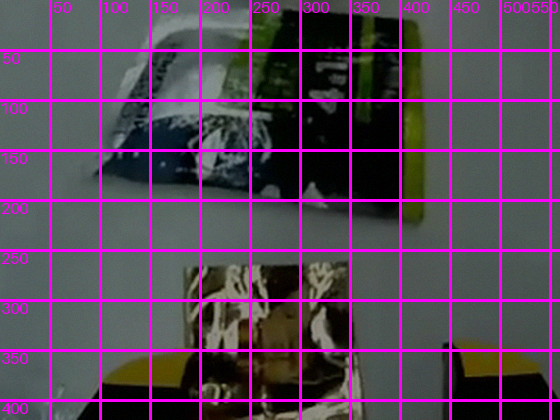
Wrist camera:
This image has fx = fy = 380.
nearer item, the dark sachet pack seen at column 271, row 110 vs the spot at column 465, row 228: the spot at column 465, row 228
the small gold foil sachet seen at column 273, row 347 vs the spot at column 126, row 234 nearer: the small gold foil sachet seen at column 273, row 347
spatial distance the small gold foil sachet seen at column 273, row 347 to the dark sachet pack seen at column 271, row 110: 10 centimetres
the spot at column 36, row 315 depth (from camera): 15 centimetres
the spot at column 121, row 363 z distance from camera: 14 centimetres
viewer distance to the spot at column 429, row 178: 15 centimetres
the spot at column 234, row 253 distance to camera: 15 centimetres
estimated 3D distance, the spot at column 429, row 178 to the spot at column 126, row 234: 13 centimetres
